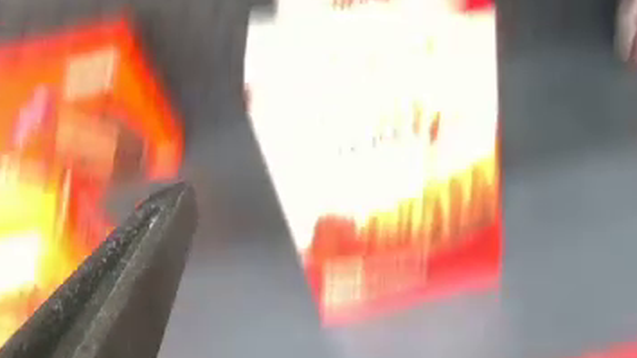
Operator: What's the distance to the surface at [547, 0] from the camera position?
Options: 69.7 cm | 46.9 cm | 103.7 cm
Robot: 46.9 cm
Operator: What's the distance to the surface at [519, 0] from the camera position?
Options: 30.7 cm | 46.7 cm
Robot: 46.7 cm
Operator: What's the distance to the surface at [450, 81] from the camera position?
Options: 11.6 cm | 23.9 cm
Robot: 23.9 cm
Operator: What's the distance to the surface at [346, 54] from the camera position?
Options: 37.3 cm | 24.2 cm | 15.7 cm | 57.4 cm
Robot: 24.2 cm
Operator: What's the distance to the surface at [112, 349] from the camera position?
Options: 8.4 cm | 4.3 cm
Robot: 8.4 cm
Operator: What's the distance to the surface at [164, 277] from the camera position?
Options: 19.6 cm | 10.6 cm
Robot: 10.6 cm
